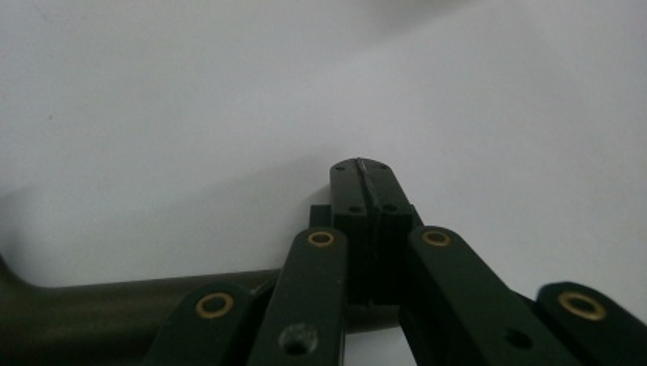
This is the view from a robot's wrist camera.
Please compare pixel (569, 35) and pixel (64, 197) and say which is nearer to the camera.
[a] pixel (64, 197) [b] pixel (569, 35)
[a] pixel (64, 197)
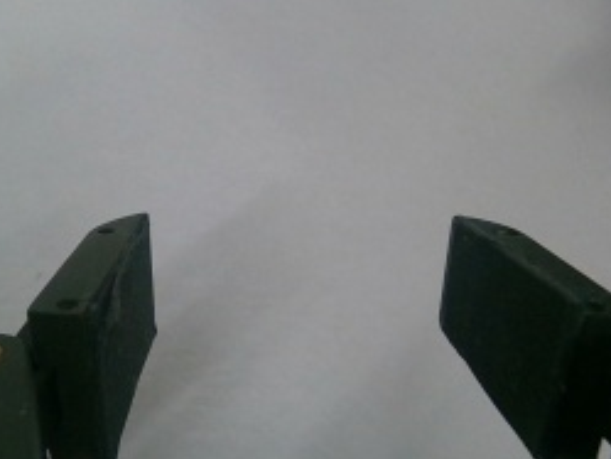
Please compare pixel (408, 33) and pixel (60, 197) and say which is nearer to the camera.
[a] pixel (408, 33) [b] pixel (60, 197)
[b] pixel (60, 197)
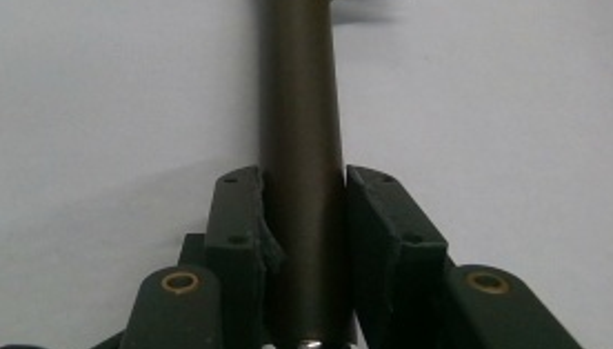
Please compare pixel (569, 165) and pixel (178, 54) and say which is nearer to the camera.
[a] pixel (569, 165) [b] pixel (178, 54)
[b] pixel (178, 54)
